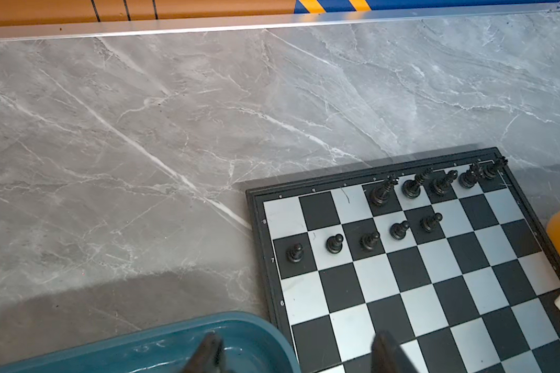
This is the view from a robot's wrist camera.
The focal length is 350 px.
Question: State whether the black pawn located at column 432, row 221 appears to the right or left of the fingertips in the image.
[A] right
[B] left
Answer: A

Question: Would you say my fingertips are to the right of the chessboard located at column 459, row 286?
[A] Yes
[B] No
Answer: B

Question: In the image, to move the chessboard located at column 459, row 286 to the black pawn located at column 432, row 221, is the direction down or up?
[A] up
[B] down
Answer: A

